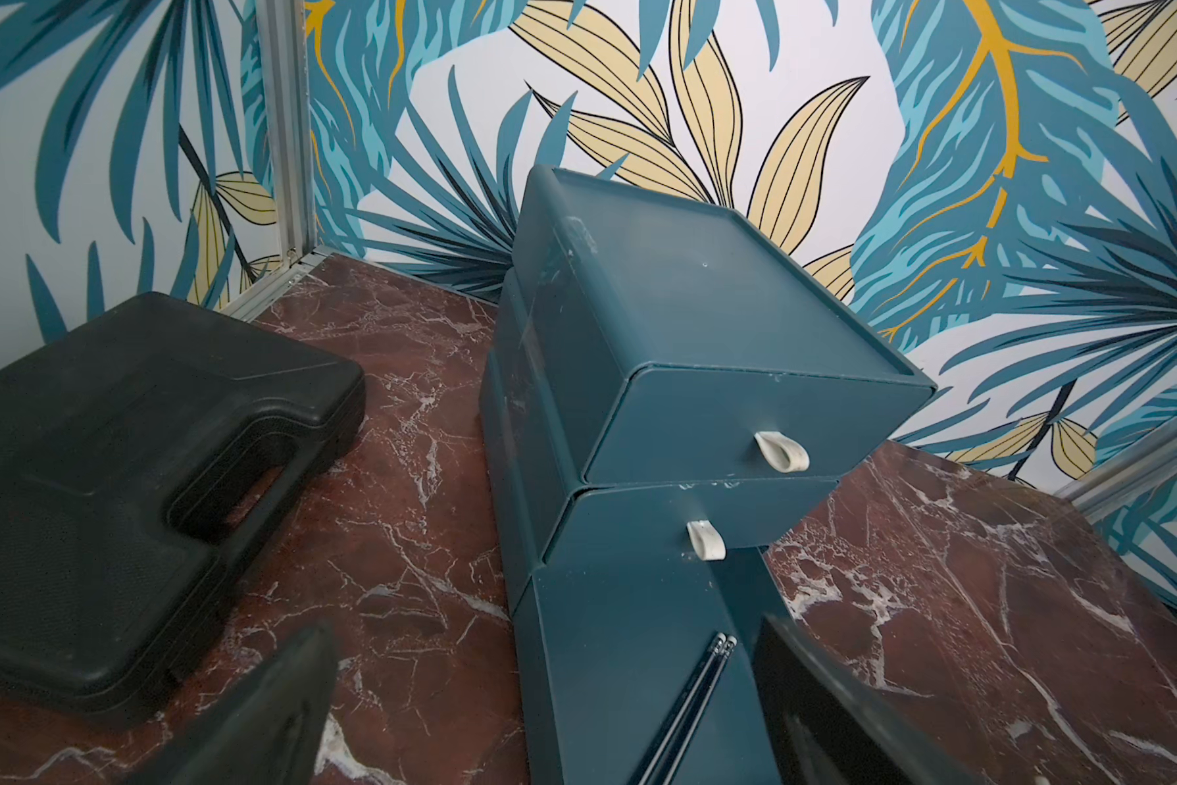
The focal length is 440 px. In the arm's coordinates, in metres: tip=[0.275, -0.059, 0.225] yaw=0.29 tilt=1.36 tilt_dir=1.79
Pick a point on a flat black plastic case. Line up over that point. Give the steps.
Flat black plastic case: at (86, 474)
Going straight down, the gripper lands: below the image
Gap right in the image ~ -0.208 m
Gap up in the image ~ 0.117 m
Image right, in the arm's axes = (cos(yaw), sin(yaw)) = (cos(0.29), sin(0.29)) = (0.958, 0.286)
Image up, in the arm's axes = (-sin(yaw), cos(yaw)) = (-0.286, 0.958)
Move = gap right * image right + gap up * image up = -0.208 * (0.958, 0.286) + 0.117 * (-0.286, 0.958) = (-0.233, 0.053) m
New position = tip + move = (0.275, -0.059) + (-0.233, 0.053) = (0.042, -0.006) m
Length of the move = sqrt((-0.233)**2 + 0.053**2) = 0.239 m
Lined up before the move (within 0.02 m)? 0.239 >= 0.02, so no
